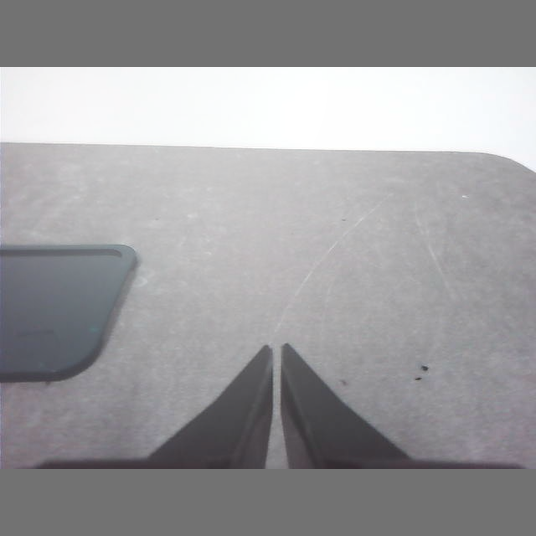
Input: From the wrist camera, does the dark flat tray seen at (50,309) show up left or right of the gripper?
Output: Left
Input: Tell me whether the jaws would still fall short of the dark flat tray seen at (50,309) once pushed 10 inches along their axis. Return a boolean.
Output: False
